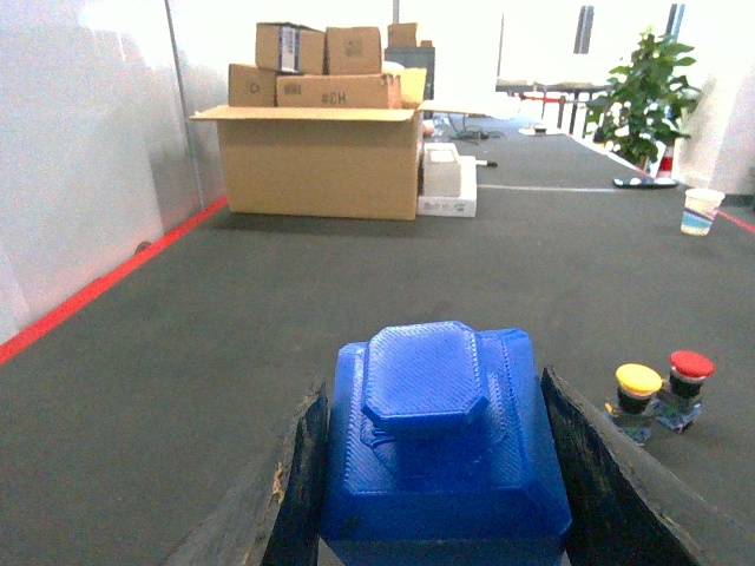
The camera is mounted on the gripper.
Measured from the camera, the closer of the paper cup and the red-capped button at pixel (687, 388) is the red-capped button.
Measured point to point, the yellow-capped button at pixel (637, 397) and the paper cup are 79 cm apart.
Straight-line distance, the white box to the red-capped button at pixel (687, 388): 76 cm.
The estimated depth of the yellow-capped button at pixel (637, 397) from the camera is 45 cm.
